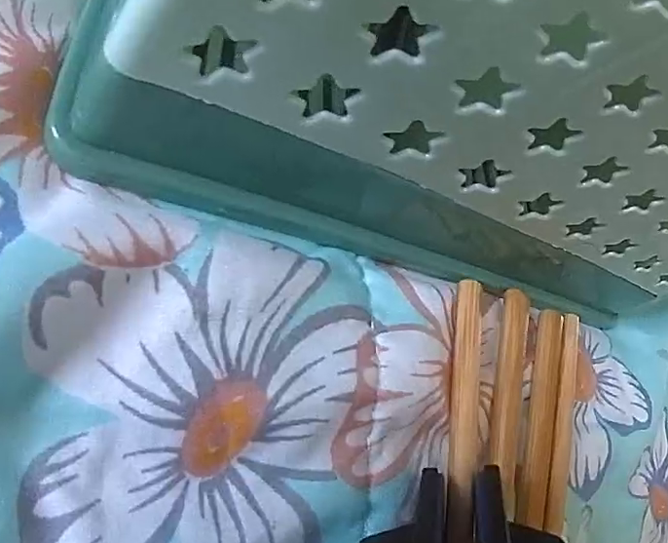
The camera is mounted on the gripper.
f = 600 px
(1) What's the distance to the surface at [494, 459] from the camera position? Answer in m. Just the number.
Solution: 0.132
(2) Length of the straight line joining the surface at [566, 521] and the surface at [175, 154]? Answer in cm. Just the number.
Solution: 13.3
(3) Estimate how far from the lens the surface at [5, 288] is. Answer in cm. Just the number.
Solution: 7.8
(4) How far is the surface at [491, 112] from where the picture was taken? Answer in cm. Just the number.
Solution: 9.5
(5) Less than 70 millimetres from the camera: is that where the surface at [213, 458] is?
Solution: no
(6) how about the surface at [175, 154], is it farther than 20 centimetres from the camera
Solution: no
